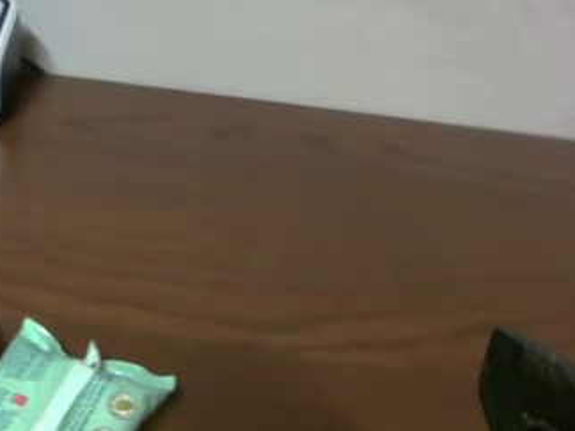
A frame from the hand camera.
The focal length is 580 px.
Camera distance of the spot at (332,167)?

The depth of the spot at (332,167) is 20.6 in.

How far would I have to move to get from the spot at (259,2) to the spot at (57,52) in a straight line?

The spot at (259,2) and the spot at (57,52) sit about 8.6 in from each other.

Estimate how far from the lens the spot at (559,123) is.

The z-distance from the camera to the spot at (559,123) is 26.0 in.

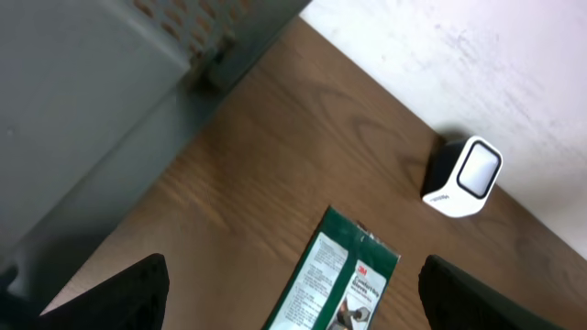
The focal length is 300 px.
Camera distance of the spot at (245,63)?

The depth of the spot at (245,63) is 4.5 in.

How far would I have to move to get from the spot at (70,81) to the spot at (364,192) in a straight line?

The spot at (70,81) and the spot at (364,192) sit about 16.1 in from each other.

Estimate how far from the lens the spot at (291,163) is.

The z-distance from the camera to the spot at (291,163) is 16.8 in.

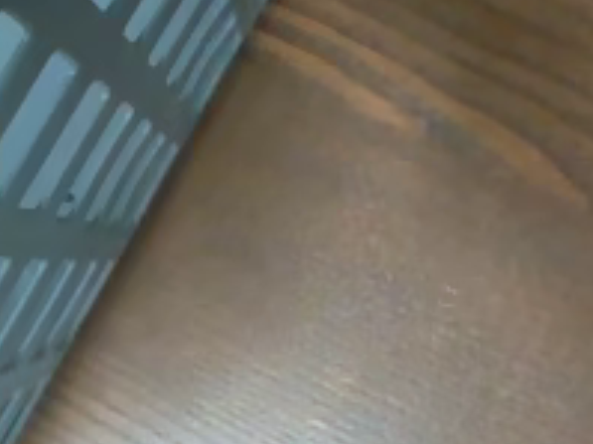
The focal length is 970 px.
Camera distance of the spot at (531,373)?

The depth of the spot at (531,373) is 12.0 in.

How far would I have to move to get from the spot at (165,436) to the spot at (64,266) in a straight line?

The spot at (165,436) and the spot at (64,266) sit about 3.9 in from each other.

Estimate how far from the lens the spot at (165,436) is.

The z-distance from the camera to the spot at (165,436) is 12.6 in.

